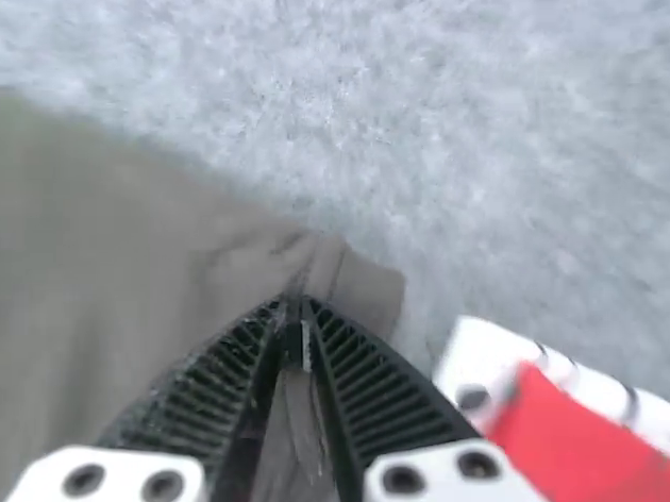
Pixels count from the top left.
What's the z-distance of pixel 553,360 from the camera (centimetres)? 14.7 cm
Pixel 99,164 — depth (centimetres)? 13.2 cm
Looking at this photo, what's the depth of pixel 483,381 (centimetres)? 14.5 cm
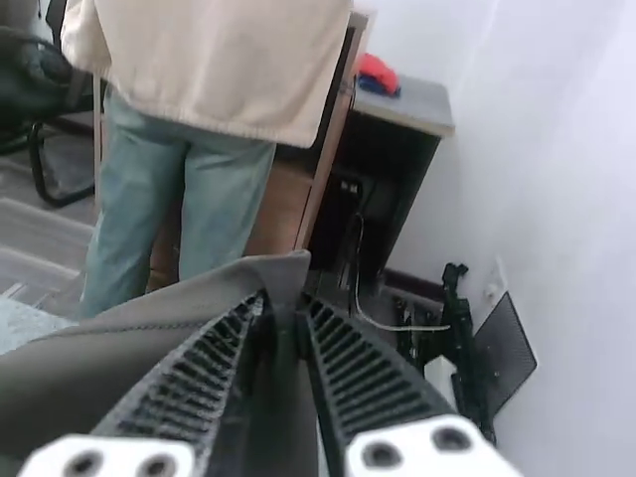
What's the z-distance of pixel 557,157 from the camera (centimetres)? 124.1 cm
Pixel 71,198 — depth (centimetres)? 167.9 cm
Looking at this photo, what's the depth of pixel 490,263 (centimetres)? 147.7 cm
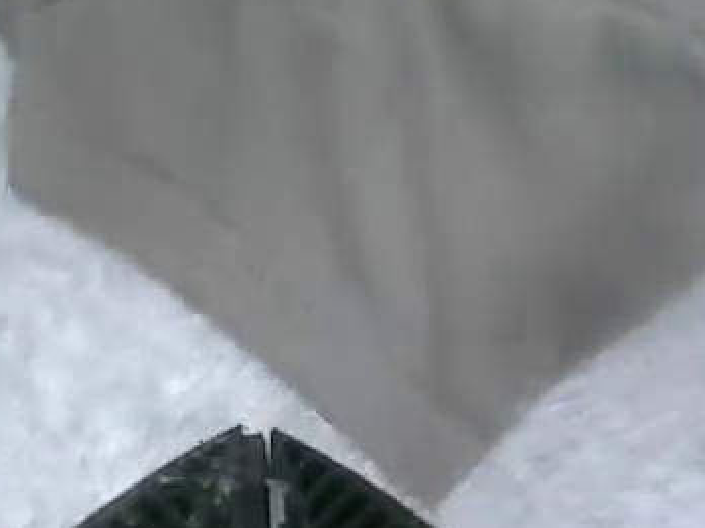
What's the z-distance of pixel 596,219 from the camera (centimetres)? 17.3 cm
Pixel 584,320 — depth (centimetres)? 18.2 cm
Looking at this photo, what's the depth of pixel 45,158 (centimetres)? 16.9 cm
